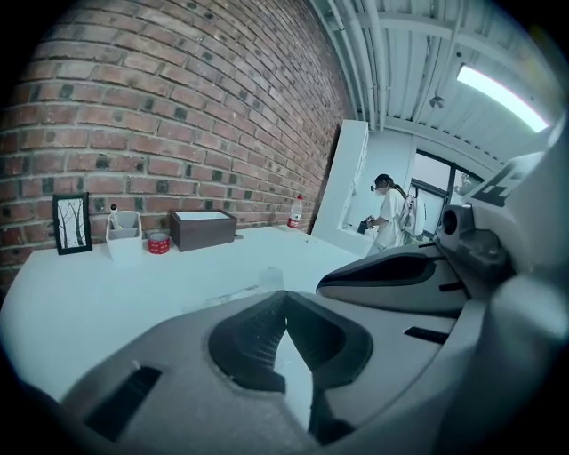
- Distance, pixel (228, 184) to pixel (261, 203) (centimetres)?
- Around 23.8 cm
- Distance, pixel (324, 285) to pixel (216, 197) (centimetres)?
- Around 52.0 cm
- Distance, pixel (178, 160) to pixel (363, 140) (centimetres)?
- Around 144.0 cm
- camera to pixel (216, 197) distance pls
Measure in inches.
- Around 19.5 in
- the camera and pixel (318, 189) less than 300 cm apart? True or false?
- True
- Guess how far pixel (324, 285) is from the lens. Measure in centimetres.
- Around 10.4 cm
